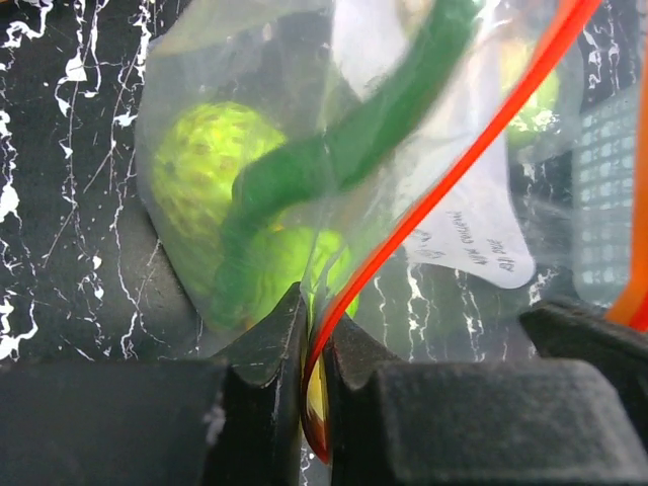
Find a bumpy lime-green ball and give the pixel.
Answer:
[208, 162]

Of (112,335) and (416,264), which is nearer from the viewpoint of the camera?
(112,335)

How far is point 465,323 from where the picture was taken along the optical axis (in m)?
0.384

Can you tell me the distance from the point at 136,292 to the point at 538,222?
40.7 cm

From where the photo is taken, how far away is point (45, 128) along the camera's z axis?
0.279m

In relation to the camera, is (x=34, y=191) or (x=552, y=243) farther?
(x=552, y=243)

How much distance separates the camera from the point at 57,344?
0.874 ft

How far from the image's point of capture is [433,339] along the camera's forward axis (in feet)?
1.212

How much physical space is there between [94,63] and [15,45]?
0.050 meters

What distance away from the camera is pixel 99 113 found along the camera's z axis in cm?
29.3

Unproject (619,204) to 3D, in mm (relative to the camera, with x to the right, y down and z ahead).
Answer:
(298, -41, 386)

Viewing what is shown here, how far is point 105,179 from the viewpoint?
289mm

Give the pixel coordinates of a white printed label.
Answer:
[476,233]

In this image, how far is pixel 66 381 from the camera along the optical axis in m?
0.033

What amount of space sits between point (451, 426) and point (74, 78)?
35.0 cm

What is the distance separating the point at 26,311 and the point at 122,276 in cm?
6.2

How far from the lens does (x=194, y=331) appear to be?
29.8 centimetres

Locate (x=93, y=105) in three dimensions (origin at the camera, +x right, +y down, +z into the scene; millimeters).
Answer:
(-166, -104, 292)

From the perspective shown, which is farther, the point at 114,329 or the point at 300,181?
the point at 114,329
